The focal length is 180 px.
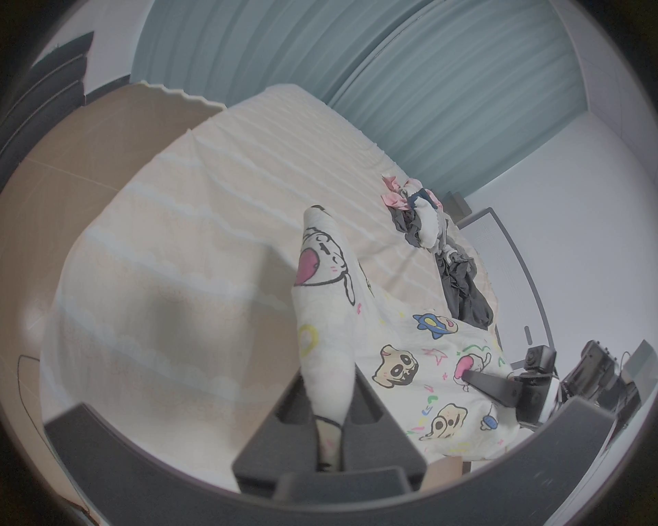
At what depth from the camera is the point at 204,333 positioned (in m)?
0.133

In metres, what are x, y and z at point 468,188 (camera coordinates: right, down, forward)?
(1.554, -0.837, 1.572)

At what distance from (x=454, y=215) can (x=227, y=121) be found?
83.94 inches

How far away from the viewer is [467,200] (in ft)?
5.368

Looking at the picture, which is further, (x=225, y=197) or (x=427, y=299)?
(x=427, y=299)

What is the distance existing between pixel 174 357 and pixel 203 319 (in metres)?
0.043

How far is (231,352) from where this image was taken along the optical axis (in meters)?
0.140

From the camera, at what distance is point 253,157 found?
28.3 centimetres

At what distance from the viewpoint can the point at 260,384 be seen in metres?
0.141

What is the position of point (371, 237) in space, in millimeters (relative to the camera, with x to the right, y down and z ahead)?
(96, -58, 389)

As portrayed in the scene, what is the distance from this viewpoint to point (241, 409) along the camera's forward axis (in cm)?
11.9

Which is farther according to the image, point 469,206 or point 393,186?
point 469,206

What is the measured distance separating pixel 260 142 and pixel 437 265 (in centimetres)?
68.1

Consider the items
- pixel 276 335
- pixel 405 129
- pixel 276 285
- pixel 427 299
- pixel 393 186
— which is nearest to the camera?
pixel 276 335

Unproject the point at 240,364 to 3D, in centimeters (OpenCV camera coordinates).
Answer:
(-8.1, 9.3, 14.0)

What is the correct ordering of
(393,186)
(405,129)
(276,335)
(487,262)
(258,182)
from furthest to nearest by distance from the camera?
(487,262), (405,129), (393,186), (258,182), (276,335)

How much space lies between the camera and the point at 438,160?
1320 mm

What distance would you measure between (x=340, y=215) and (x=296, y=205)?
98 mm

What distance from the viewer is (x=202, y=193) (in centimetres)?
19.5

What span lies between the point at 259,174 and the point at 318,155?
230 mm

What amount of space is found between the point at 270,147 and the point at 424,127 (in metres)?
1.415

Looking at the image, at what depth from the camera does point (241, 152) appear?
0.271 meters

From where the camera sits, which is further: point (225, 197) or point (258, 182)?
point (258, 182)
